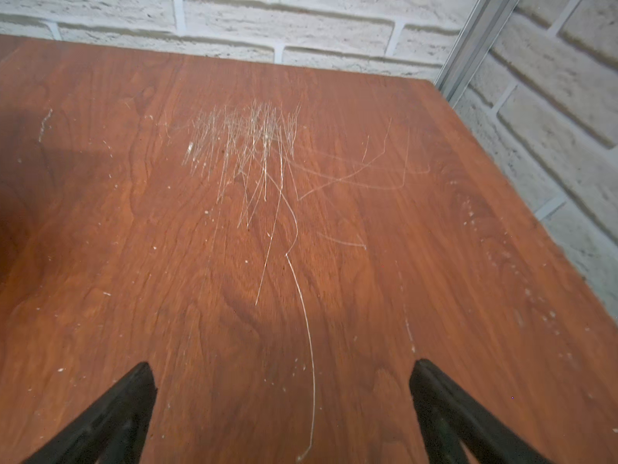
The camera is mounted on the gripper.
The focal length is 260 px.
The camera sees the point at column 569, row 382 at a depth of 7.7 inches.
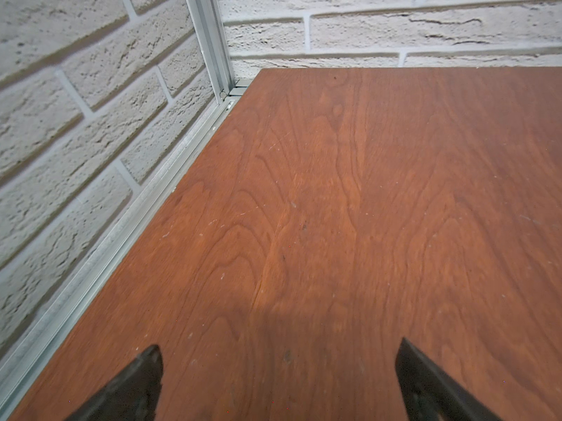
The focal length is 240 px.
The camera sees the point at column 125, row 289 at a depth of 7.5 inches.
